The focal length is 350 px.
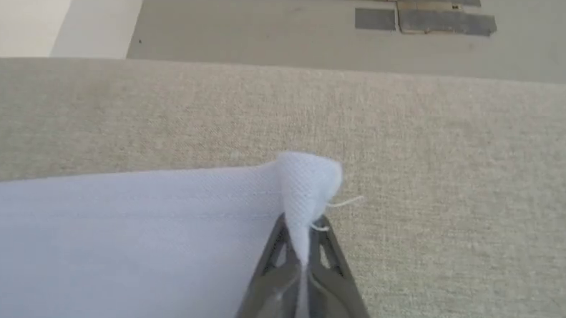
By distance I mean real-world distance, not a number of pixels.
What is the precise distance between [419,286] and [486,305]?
0.088ft

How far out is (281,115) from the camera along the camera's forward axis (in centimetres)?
16.2

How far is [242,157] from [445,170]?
0.094 m

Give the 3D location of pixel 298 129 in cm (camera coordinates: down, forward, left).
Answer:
(-1.3, 16.2, -0.7)

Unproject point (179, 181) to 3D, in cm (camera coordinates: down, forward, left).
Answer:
(1.0, 15.7, 4.6)

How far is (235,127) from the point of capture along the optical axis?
0.532ft

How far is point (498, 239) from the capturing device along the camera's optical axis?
0.480 ft

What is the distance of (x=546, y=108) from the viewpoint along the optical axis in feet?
0.525

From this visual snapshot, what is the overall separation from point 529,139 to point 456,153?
0.033 meters

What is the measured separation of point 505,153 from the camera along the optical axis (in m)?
0.161

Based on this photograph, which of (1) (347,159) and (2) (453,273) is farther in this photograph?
(1) (347,159)

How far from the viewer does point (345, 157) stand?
16.7cm

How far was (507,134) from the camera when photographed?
0.529ft

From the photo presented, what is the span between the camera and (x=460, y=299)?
0.439ft

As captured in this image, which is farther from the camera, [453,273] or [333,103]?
[333,103]

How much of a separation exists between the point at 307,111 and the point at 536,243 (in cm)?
11.4

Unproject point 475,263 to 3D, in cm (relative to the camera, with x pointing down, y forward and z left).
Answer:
(4.3, 14.1, -7.9)

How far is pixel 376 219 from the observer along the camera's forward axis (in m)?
0.151

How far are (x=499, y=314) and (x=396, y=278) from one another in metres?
0.042

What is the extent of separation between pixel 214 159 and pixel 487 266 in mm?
128
